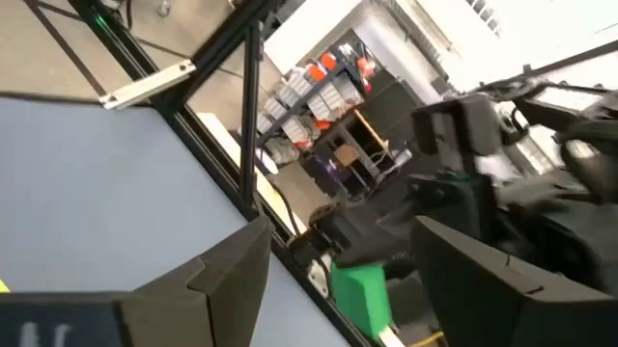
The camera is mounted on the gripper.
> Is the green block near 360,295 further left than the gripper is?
nope
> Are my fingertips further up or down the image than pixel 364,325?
Up.
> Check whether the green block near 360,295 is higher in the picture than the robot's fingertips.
Nope.
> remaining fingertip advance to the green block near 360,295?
About 1.5in.
